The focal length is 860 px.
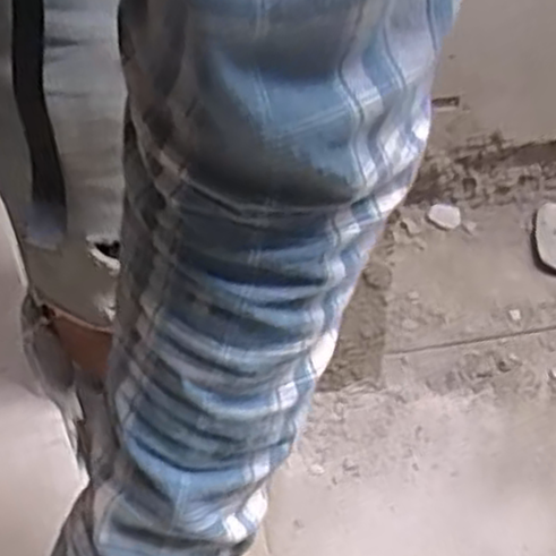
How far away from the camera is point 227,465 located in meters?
0.354

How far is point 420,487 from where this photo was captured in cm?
108.2

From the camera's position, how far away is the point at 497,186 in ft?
4.647

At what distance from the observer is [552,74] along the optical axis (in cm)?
131.7

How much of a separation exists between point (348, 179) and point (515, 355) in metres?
1.030

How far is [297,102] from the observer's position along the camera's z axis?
0.245m

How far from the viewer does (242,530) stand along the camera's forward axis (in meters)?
0.383

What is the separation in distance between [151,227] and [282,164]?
0.071 m

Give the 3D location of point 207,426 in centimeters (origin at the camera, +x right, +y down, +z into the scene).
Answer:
(-2.6, 5.8, 33.4)

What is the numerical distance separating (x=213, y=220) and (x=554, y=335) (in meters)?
1.084

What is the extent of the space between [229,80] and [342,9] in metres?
0.034

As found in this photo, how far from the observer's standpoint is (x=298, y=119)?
24.5cm

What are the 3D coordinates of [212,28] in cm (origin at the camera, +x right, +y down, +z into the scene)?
(-1.5, -6.1, 21.6)

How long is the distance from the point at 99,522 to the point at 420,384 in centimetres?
86.3

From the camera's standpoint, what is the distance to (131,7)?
0.272 metres

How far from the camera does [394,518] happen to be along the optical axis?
3.446ft

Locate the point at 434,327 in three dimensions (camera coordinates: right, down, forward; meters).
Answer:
(0.237, 0.075, 1.279)
